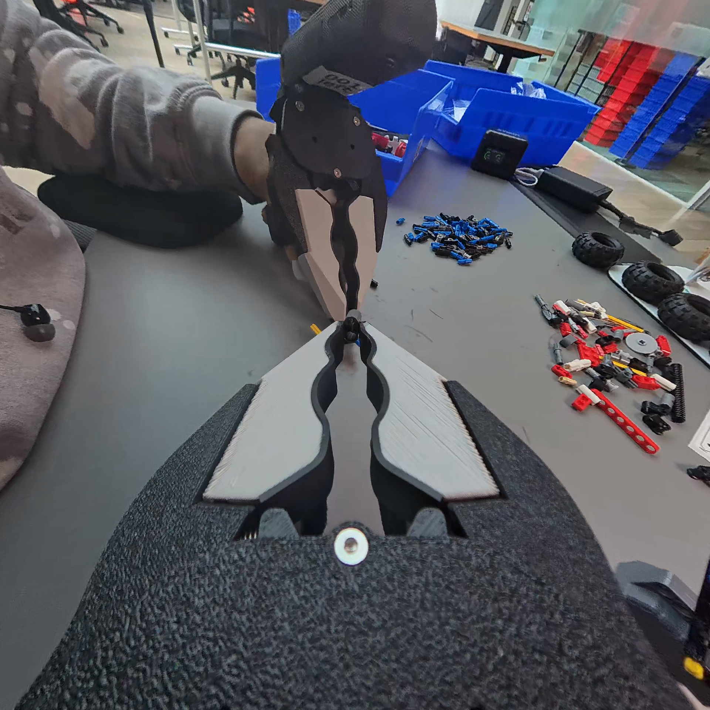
Guess how far the spot at pixel (612, 90) is from the lens. Tell me briefly.
Answer:
Maybe 370.8 centimeters.
In this picture, how far from the camera is the spot at pixel (84, 267)? Tell me briefly.
Answer:
About 24.1 centimeters from the camera.
Looking at this photo, what's the depth of the spot at pixel (115, 457)? Tell me briefly.
Answer:
Approximately 16.2 centimeters.
Check whether the distance from the camera to the spot at pixel (690, 99) exceeds 590 centimeters.
Answer:
no
Is the spot at pixel (269, 571) more than 2.8 centimeters from where the picture was taken?
Answer:
yes
Tell me the distance from the camera to the spot at pixel (677, 192). Answer in a sentence.
Answer:
I'd say 314.3 centimeters.
